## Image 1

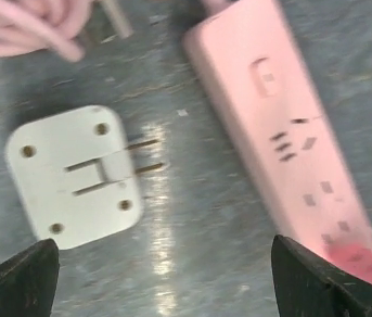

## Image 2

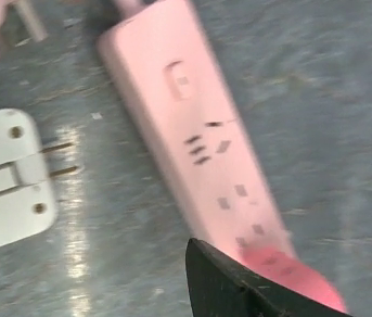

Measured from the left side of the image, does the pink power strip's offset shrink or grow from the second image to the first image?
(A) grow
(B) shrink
A
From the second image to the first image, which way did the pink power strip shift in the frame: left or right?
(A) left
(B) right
B
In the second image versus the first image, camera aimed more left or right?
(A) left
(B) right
B
